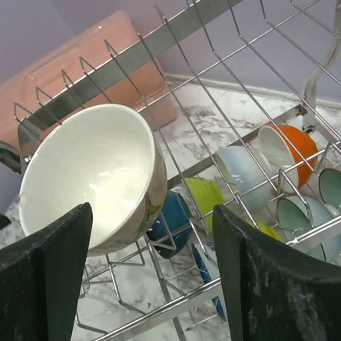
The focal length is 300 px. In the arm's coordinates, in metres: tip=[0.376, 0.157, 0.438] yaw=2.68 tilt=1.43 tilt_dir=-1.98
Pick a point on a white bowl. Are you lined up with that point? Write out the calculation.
White bowl: pixel (94, 173)
Going straight down, the gripper lands at: (260, 309)
Gap right in the picture ≈ -0.083 m
Gap up in the picture ≈ 0.077 m
Picture right, in the arm's axes = (cos(yaw), sin(yaw)) = (cos(2.68), sin(2.68)) = (-0.895, 0.445)
Picture up, in the arm's axes = (-sin(yaw), cos(yaw)) = (-0.445, -0.895)
Move = gap right × picture right + gap up × picture up = -0.083 × (-0.895, 0.445) + 0.077 × (-0.445, -0.895) = (0.040, -0.106) m
New position = tip + move = (0.376, 0.157) + (0.040, -0.106) = (0.416, 0.051) m
Length of the move = √(0.040² + (-0.106)²) = 0.113 m
Lined up (within 0.02 m)? 0.113 ≥ 0.02, so no
